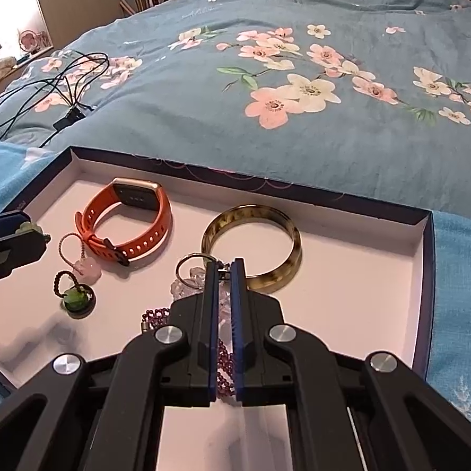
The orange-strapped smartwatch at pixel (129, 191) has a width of 7 cm.
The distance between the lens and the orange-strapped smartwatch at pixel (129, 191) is 23 cm.
